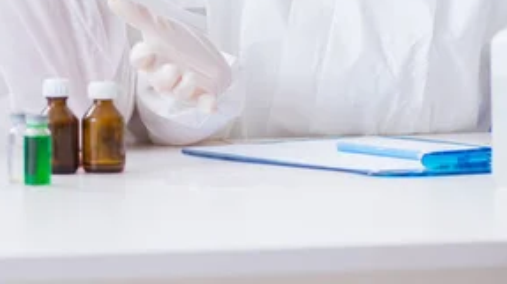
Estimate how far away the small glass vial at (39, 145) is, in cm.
268.8
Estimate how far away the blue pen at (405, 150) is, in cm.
277.4
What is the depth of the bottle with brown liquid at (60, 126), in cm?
277.5
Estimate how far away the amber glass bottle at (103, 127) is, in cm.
278.5
